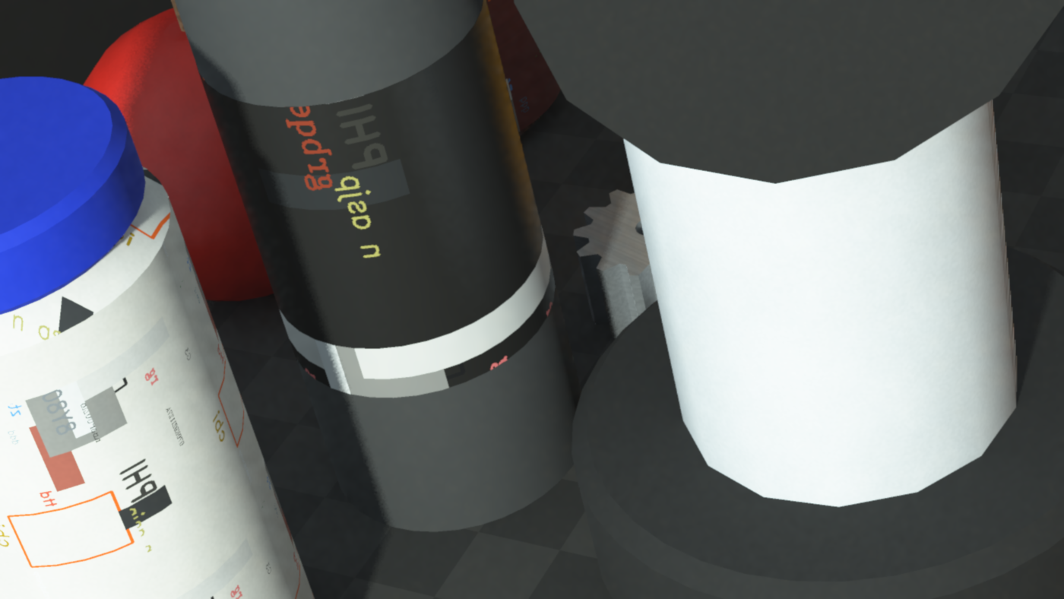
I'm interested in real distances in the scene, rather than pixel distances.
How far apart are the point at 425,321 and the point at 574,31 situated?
0.129 m

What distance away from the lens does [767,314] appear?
42.3 centimetres

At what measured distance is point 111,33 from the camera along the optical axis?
119.3cm

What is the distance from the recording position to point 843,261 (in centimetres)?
41.3

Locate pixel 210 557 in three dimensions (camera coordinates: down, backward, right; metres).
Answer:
(0.049, -0.437, -0.060)

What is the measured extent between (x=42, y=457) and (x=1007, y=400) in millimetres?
186

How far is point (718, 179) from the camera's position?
407 millimetres

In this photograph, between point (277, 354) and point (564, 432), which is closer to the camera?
point (564, 432)

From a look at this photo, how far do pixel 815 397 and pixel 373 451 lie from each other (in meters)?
0.116

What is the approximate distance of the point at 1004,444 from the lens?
453 millimetres

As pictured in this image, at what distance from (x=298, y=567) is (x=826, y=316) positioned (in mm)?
124

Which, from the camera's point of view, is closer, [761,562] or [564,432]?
[761,562]

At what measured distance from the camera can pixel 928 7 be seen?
365mm

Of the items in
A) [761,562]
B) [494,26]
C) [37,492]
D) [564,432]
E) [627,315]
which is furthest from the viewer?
[494,26]

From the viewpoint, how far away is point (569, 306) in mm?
572

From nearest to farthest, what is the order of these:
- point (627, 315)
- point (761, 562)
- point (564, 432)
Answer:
point (761, 562) → point (564, 432) → point (627, 315)

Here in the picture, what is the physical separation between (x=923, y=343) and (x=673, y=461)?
64mm

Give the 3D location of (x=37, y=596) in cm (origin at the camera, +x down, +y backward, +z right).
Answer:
(5.5, -43.0, -9.1)

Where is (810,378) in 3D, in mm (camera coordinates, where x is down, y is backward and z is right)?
(15, -429, 51)

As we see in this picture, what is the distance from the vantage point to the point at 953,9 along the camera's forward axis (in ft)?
1.198

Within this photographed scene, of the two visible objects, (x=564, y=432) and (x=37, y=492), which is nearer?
(x=37, y=492)

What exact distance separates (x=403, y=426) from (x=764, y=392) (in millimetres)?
95

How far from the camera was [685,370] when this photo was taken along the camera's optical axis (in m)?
0.454
